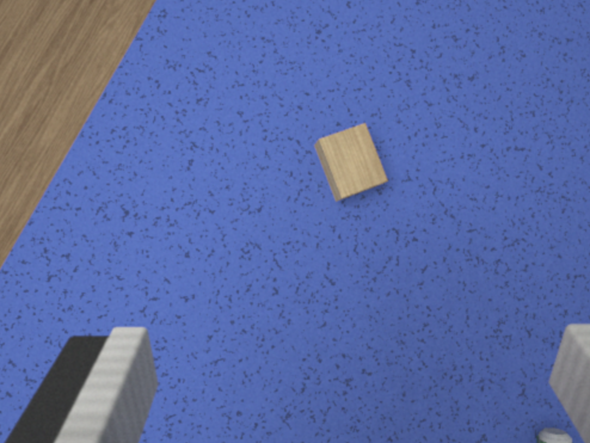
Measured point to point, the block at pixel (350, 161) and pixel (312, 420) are 6 inches apart.
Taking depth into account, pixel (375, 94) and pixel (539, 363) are 8 inches apart.
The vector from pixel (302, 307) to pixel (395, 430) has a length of 4 inches.
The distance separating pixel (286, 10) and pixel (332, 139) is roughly 4 inches.
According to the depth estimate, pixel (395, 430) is 12 inches from the camera.
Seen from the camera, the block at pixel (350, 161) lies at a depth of 11 inches.
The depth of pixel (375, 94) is 12 inches.
